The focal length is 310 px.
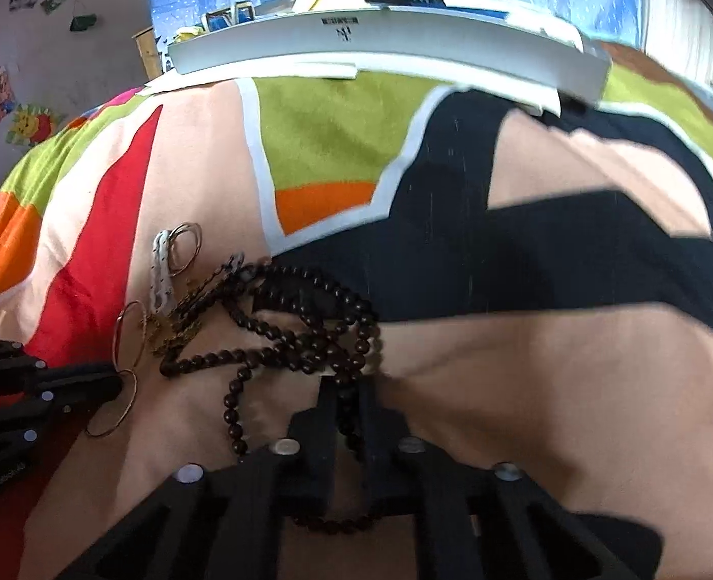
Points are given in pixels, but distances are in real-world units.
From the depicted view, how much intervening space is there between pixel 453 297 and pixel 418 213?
0.035 m

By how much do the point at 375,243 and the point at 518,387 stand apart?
0.076 meters

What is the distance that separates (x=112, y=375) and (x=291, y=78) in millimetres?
202

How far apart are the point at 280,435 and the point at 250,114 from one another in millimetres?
166

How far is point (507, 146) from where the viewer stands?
10.9 centimetres

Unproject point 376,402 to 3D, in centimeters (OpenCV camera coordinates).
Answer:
(0.7, 3.6, 9.7)

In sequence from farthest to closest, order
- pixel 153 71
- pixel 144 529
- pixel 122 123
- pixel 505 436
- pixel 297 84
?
pixel 153 71, pixel 122 123, pixel 297 84, pixel 505 436, pixel 144 529

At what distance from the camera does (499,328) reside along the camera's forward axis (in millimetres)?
103

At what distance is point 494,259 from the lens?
109mm

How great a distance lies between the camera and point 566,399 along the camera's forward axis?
0.285ft

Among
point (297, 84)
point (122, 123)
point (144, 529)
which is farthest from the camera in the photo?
point (122, 123)

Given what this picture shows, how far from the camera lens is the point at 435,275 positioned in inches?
4.48

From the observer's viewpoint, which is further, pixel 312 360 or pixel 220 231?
pixel 220 231

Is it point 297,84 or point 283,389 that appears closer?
point 283,389

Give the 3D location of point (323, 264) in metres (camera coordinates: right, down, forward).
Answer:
(-0.014, -0.011, 0.132)

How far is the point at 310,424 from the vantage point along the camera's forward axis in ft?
0.277

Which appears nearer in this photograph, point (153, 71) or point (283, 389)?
point (283, 389)

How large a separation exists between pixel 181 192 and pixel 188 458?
15.8 centimetres

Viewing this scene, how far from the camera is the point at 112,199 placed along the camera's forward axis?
7.08 inches

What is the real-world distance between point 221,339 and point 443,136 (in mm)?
130

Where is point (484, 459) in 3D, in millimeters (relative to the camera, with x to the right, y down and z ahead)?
(45, 58, 90)

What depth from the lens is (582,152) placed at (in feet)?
0.355

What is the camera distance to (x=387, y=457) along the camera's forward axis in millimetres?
73
